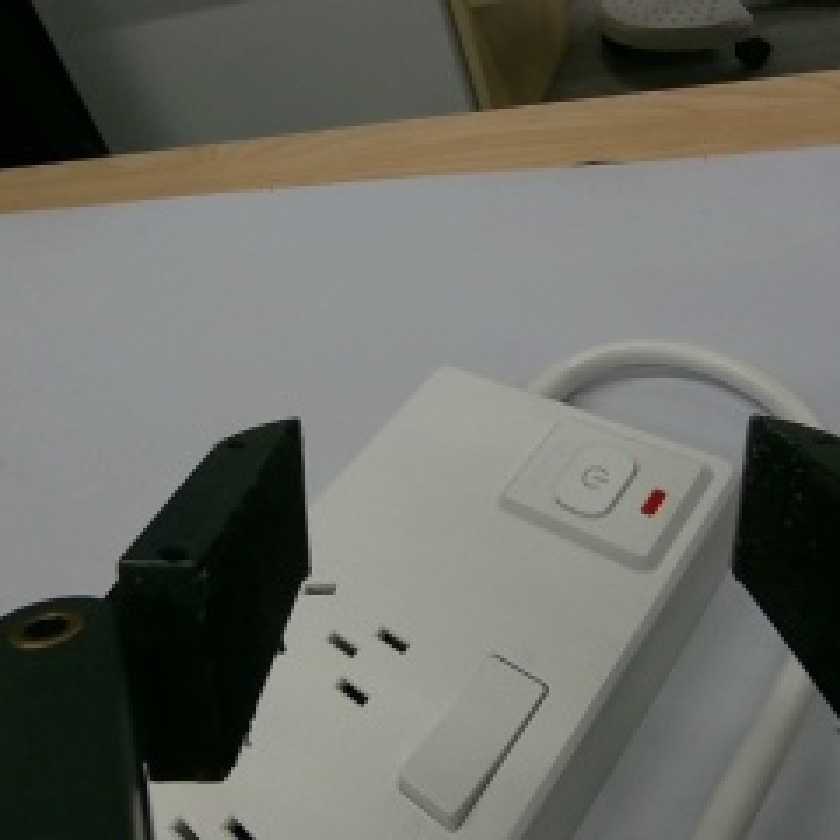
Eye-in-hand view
What distance separates the switch @ <456, 761> from the camera? 133 millimetres.
Width across the power button @ <600, 470>, please. 12 millimetres.
What's the distance to the power button @ <600, 470> from the camera position? 164 millimetres.
